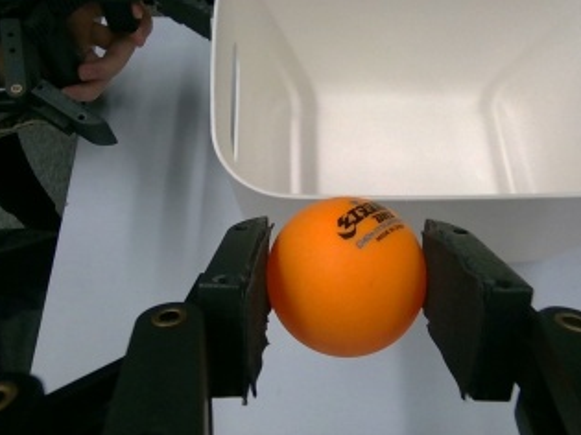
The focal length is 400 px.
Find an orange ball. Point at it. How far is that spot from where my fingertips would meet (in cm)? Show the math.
Where the fingertips would meet: pixel (337, 242), depth ≈ 11.2 cm
Orange ball: pixel (345, 258), depth ≈ 7.4 cm
Ahead = object depth − fingertip depth = 7.4 − 11.2 = -3.8 cm
Right of the fingertips ≈ -0.1 cm
Down from the fingertips ≈ 0.1 cm
Total distance = √(ahead² + right² + down²) = √((-3.8)² + (-0.1)² + 0.1²) = 3.8 cm
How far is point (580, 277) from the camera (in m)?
0.320
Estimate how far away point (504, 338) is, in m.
0.067
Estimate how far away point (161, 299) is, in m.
0.299
